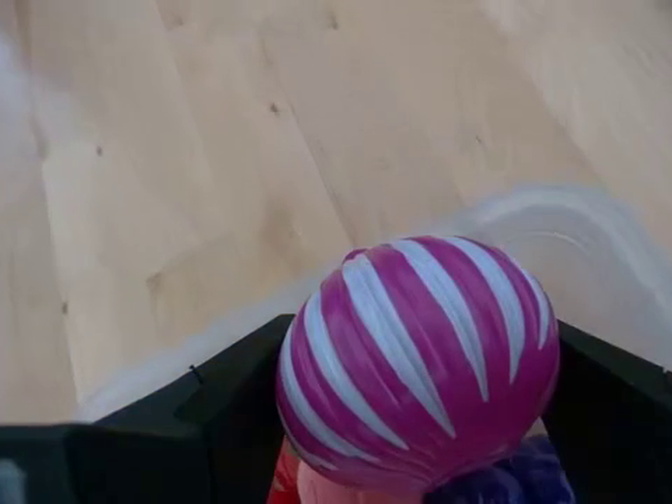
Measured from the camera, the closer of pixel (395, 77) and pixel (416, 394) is pixel (416, 394).
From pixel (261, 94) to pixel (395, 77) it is 6.7 cm.
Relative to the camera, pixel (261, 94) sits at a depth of 22.4 cm.
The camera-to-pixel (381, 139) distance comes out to 19.5 cm.
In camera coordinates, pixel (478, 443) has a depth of 6.8 cm.
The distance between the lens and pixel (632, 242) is 15.0 cm.
